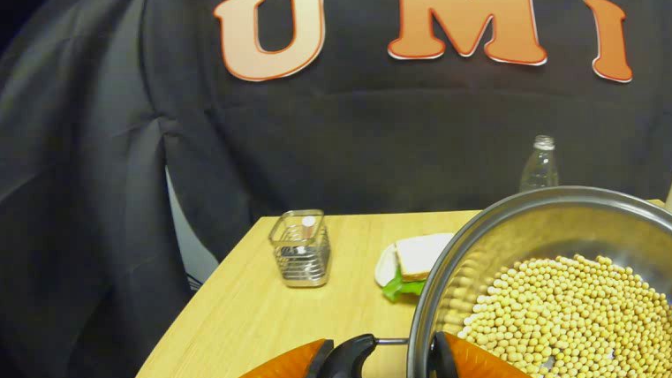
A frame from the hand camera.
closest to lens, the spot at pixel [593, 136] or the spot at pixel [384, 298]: the spot at pixel [384, 298]
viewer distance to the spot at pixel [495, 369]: 7 cm
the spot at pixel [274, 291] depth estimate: 29 cm
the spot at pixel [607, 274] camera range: 13 cm
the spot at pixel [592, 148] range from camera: 46 cm
